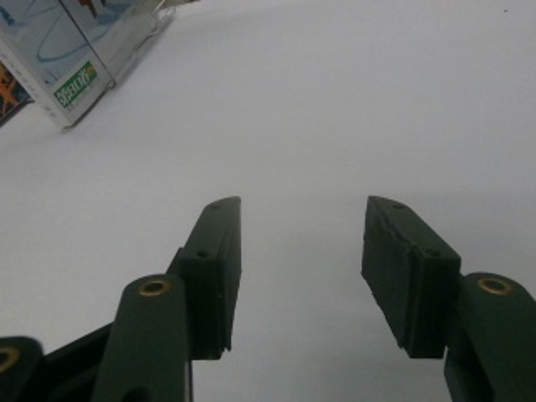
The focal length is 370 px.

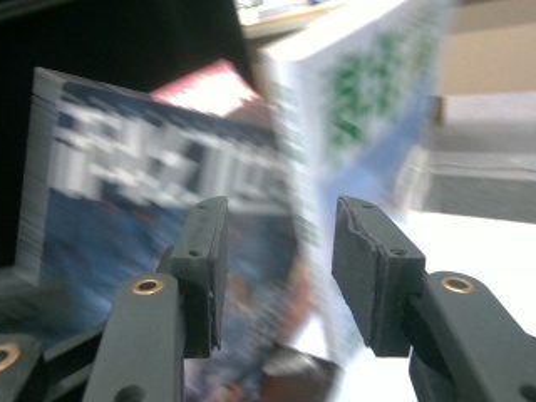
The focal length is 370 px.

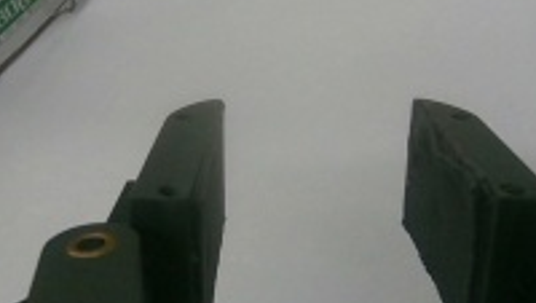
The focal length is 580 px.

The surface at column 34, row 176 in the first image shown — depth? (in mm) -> Approximately 272 millimetres.
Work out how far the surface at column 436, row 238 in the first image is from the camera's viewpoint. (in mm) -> Roughly 76 millimetres from the viewpoint.
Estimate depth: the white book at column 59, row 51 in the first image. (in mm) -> 286 millimetres.
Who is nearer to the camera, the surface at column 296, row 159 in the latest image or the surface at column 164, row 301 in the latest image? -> I'd say the surface at column 164, row 301 in the latest image.
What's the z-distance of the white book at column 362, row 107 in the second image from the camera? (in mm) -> Close to 228 millimetres.
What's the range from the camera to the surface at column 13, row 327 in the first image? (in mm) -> Close to 184 millimetres.
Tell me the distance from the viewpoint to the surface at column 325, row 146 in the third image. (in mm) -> 205 millimetres.
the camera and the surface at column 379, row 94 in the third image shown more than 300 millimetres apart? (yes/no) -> No
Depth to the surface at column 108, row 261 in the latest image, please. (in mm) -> Estimated at 68 millimetres.
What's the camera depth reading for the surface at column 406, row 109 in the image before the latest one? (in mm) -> Approximately 273 millimetres.
